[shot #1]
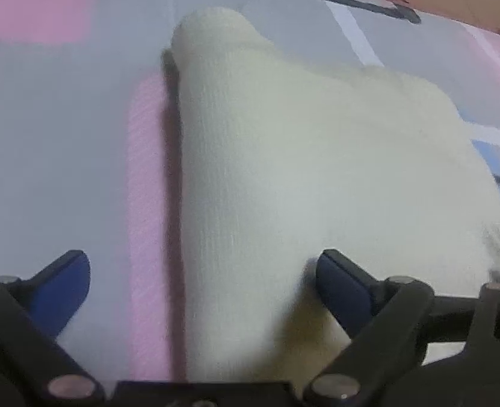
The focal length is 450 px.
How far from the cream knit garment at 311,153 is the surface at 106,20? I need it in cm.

17.6 centimetres

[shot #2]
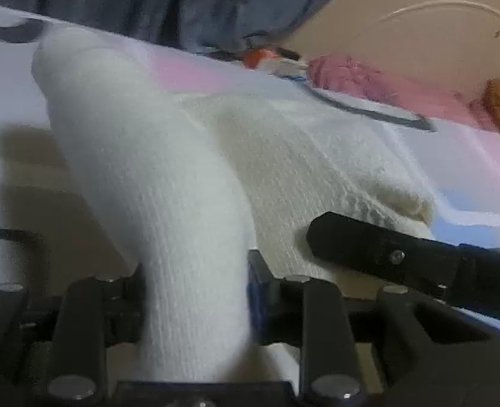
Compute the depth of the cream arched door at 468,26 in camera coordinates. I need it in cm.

155.7 centimetres

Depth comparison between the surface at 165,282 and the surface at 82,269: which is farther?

the surface at 82,269

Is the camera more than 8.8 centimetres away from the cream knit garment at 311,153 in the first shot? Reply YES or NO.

YES

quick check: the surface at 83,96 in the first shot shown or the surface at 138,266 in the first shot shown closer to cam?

the surface at 138,266 in the first shot shown

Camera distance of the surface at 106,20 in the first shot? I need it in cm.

26.9 centimetres

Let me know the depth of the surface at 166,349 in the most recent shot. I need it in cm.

10.7 centimetres

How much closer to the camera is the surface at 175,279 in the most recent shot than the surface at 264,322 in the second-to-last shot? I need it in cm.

3.3 centimetres

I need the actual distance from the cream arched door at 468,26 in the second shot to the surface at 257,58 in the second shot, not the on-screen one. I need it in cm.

94.4 centimetres

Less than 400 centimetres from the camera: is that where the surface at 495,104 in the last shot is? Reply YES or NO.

YES

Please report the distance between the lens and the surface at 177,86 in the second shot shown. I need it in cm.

42.2 centimetres

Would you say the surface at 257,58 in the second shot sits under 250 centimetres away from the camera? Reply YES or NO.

YES

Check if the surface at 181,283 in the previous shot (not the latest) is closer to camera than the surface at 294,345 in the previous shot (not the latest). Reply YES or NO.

NO

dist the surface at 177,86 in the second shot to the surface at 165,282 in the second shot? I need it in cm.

34.2 centimetres

